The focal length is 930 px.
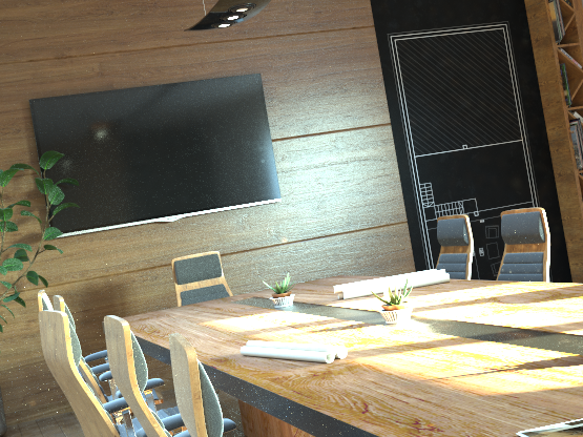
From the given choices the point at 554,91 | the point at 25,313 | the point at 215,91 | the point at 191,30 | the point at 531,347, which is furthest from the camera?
the point at 554,91

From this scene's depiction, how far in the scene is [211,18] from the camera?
546 centimetres

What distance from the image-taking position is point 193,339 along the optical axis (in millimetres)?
4562

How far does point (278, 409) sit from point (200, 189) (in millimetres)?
5260

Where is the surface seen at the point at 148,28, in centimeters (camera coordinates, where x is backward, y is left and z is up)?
(-801, 124, 165)

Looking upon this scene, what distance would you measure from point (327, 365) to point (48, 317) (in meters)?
1.08

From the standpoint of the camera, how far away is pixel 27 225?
7600 millimetres

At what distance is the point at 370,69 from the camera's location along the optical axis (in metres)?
8.72

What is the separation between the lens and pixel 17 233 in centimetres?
757

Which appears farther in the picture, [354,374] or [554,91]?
[554,91]

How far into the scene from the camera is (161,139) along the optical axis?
26.0 feet

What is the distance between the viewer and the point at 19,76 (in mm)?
7627

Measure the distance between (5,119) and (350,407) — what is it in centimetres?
577

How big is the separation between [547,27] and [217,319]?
5276 millimetres

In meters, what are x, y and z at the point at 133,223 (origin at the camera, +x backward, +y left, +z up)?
(-7.82, 1.33, -0.04)

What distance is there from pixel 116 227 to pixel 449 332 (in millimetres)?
4709

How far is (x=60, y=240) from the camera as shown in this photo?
25.2 ft

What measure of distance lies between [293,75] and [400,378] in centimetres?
592

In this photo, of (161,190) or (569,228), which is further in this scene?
(569,228)

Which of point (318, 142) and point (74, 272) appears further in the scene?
point (318, 142)

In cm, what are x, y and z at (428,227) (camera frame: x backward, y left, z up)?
(-896, -131, -8)

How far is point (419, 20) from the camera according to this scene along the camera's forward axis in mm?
9033

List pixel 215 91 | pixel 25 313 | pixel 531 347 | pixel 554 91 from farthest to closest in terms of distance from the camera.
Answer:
pixel 554 91 → pixel 215 91 → pixel 25 313 → pixel 531 347
